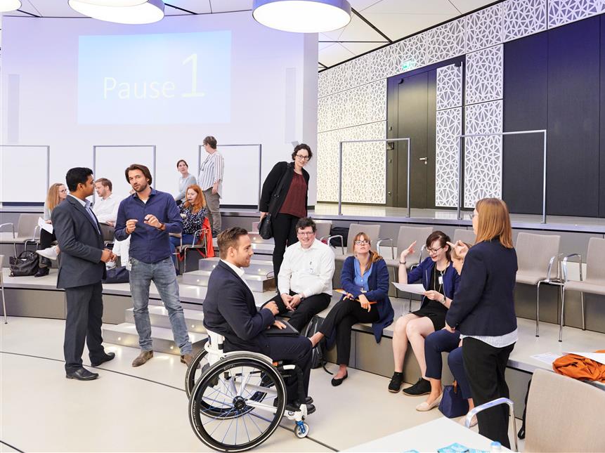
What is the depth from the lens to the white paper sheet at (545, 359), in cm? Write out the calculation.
Opposite edges: (531, 357), (560, 355)
Physical size across the view ≈ 20.3 cm
Apparent size = √((560 − 531)² + (357 − 355)²) = 29 px
Focal length ≈ 500 px
Distance from the camera = focal length × physical size / apparent size = 500 × 20.3 / 29 = 350.0 cm
